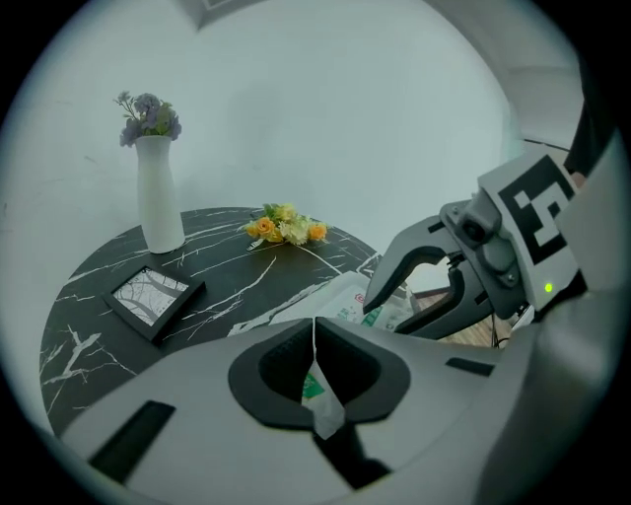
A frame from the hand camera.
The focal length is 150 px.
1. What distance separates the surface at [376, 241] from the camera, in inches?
33.0 inches, roughly.
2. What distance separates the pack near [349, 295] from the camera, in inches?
6.9 inches, roughly.
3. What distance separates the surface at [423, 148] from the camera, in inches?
24.0 inches, roughly.
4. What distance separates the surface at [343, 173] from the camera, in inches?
24.6 inches, roughly.
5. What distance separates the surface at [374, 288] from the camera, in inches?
5.3 inches, roughly.
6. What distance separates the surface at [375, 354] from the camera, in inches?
2.1 inches, roughly.
